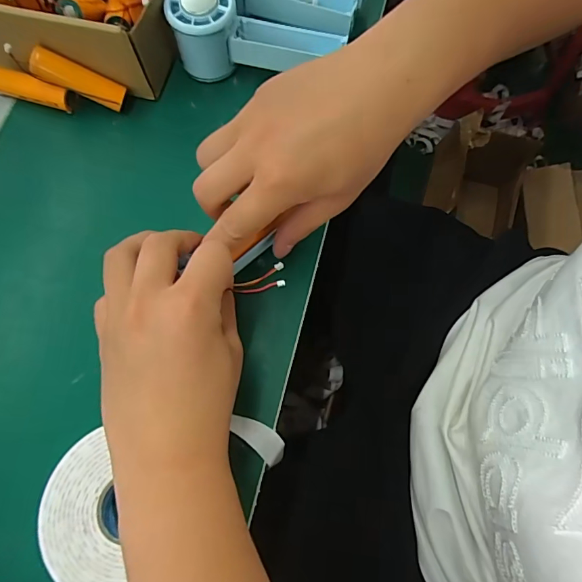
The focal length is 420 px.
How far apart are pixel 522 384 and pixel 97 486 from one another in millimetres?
303

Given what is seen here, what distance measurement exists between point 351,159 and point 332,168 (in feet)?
0.041

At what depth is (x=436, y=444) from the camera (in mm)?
374

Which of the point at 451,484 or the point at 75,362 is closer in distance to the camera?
the point at 75,362

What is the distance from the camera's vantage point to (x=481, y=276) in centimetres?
50.9

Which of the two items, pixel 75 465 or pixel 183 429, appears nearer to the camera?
pixel 183 429

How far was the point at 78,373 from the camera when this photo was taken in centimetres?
31.3

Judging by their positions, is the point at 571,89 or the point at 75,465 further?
the point at 571,89

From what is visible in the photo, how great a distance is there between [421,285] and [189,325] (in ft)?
1.242

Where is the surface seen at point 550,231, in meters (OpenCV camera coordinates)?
(0.658, -0.150, 1.072)

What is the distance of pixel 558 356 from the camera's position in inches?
11.32

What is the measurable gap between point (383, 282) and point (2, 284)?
1.316 feet

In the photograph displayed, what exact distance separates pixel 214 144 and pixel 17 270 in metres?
0.195

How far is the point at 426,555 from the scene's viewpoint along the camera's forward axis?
0.389m

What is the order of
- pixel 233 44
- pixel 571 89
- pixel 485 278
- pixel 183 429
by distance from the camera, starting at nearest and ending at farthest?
1. pixel 183 429
2. pixel 233 44
3. pixel 485 278
4. pixel 571 89

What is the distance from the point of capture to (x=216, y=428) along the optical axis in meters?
0.218

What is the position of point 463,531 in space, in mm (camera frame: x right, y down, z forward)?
(143, 199, 350)

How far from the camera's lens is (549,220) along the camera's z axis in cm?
106.5

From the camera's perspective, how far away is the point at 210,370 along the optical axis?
221 millimetres

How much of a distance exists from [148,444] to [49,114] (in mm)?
318

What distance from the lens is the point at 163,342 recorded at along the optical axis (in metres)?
0.214

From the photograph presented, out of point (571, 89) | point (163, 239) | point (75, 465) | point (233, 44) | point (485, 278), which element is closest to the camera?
point (163, 239)

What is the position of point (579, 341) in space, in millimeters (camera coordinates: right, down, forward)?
(187, 33, 275)
